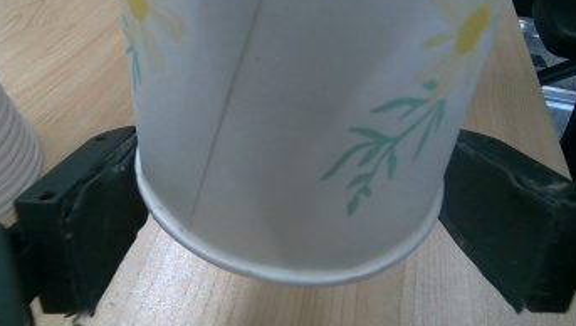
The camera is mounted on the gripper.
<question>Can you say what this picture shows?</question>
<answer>It shows a white paper cup with yellow flowers and green leaves printed on it, between two dark gripper jaws above a light wooden surface.</answer>
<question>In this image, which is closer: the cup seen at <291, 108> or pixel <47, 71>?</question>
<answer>That would be the cup seen at <291, 108>.</answer>
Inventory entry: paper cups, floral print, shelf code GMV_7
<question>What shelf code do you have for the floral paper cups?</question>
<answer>The shelf code is GMV_7.</answer>
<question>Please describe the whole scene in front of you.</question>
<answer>A white paper cup with a yellow and green floral print fills the middle of the view, with a dark gripper jaw on either side. Beneath it is a light wood-grained surface. A ridged white object is partly visible at the left edge, and some dark items are at the upper right.</answer>
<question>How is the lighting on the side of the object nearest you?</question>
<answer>It is rather dim and shaded, though the printed pattern is still clear.</answer>
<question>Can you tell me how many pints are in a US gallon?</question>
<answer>There are 8 pints in a US gallon.</answer>
